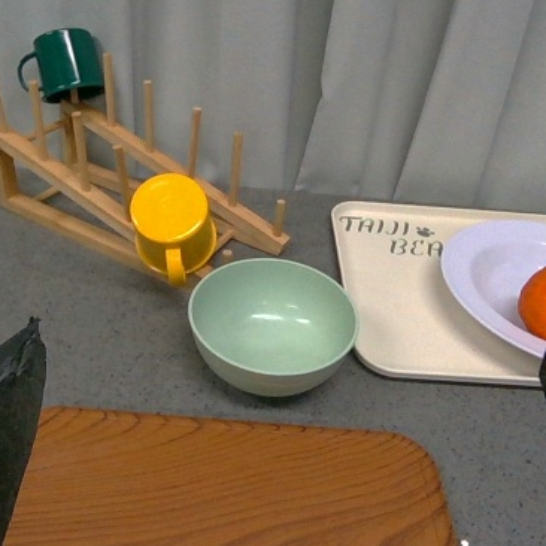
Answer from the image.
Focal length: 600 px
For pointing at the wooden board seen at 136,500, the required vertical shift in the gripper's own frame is down.
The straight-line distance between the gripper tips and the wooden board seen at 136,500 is 326 millimetres.
